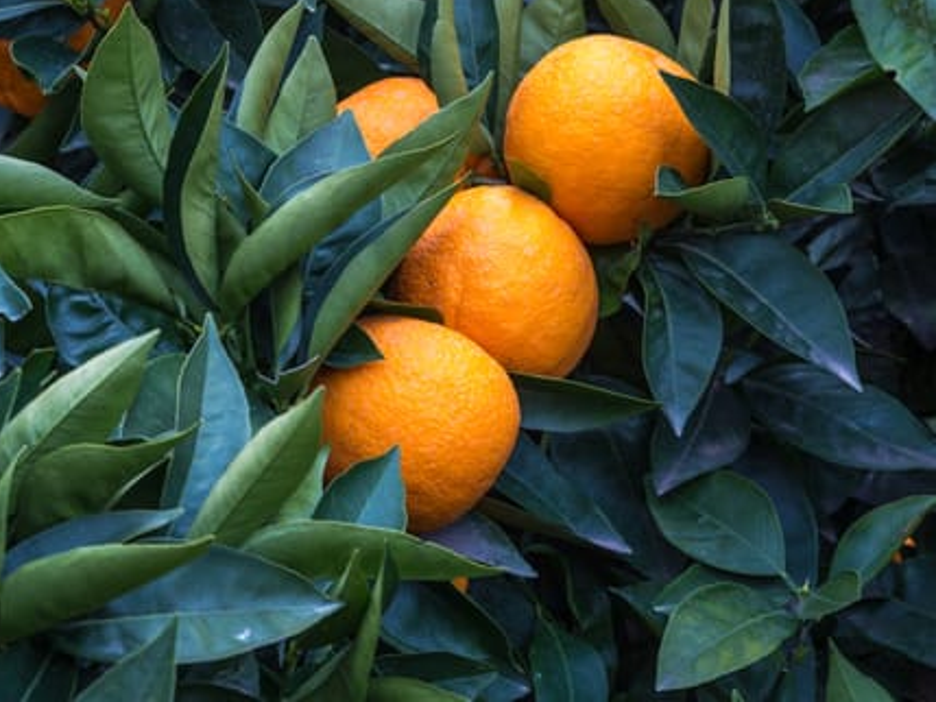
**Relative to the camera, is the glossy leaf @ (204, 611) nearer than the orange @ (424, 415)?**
Yes

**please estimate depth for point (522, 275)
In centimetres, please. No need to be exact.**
Its depth is about 97 centimetres.

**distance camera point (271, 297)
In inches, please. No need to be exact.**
The depth is 37 inches.

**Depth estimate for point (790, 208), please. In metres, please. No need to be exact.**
Looks like 1.02 metres.

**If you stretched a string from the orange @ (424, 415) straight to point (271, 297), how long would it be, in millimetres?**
About 73 millimetres.

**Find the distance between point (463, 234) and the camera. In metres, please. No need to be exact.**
Somewhere near 0.98 metres.

